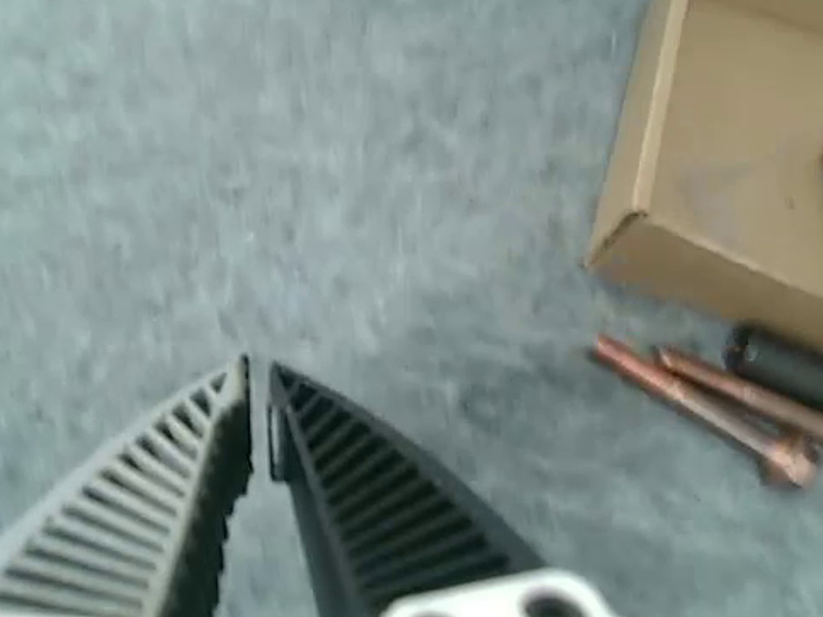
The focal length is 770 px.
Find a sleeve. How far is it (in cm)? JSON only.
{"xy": [788, 361], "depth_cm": 23.1}
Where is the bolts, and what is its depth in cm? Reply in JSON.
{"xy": [723, 418], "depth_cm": 23.0}
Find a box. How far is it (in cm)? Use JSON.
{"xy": [721, 277], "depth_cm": 22.8}
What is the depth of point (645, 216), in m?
0.221
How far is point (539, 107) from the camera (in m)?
0.273
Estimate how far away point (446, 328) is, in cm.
24.2
